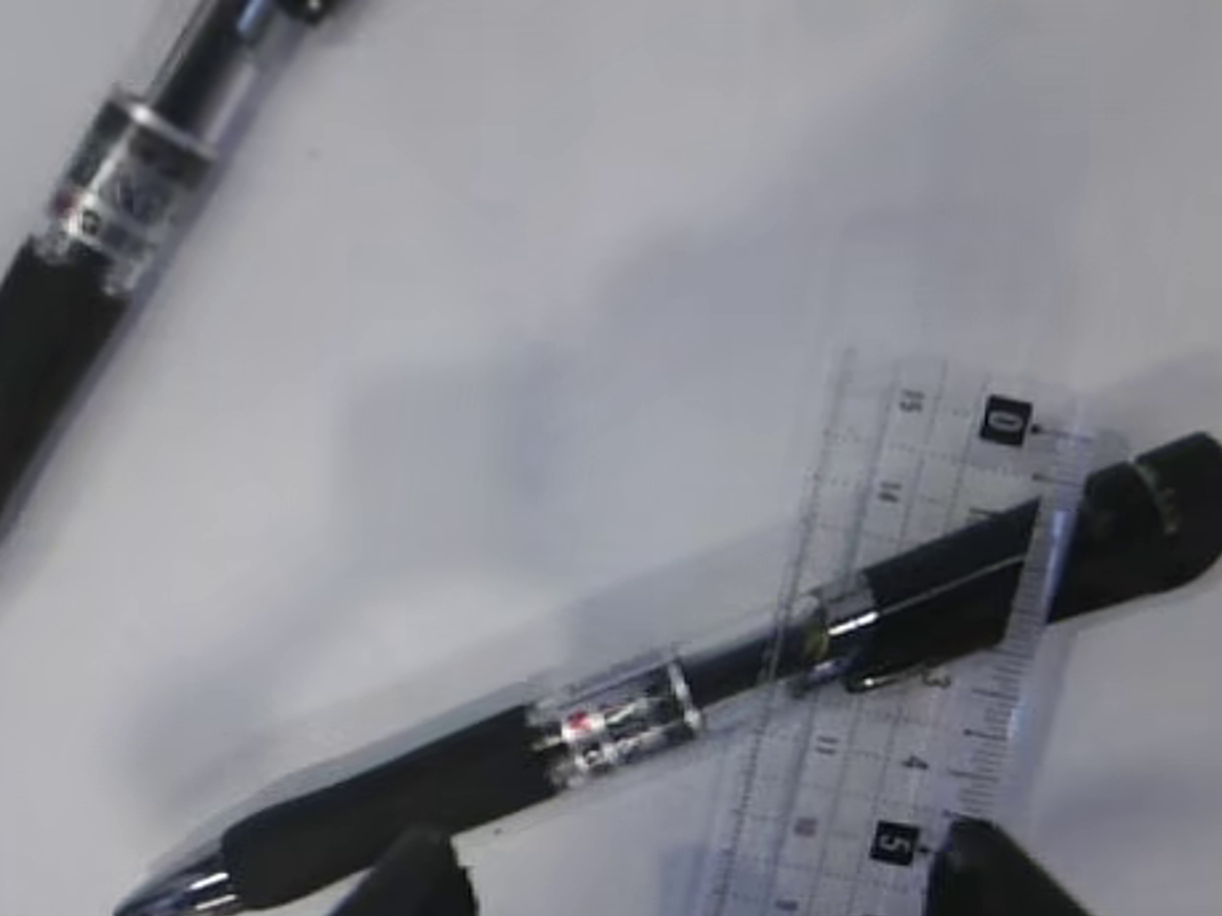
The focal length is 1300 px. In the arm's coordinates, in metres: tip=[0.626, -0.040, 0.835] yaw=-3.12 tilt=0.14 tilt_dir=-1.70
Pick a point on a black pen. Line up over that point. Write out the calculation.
Black pen: pixel (169, 126)
Where the gripper would land: (679, 731)
Offset right in the picture: about -0.053 m
Offset up in the picture: about 0.065 m
Picture right, in the arm's axes = (cos(yaw), sin(yaw)) = (cos(-3.12), sin(-3.12)) = (-1.000, -0.022)
Picture up, in the arm's axes = (-sin(yaw), cos(yaw)) = (0.022, -1.000)
Move = offset right * picture right + offset up * picture up = -0.053 * (-1.000, -0.022) + 0.065 * (0.022, -1.000) = (0.054, -0.064) m
Target = tip + move = (0.626, -0.040) + (0.054, -0.064) = (0.680, -0.104) m
Length of the move = sqrt(0.054^2 + (-0.064)^2) = 0.084 m
Lined up already (within 0.02 m)? 0.084 >= 0.02, so no
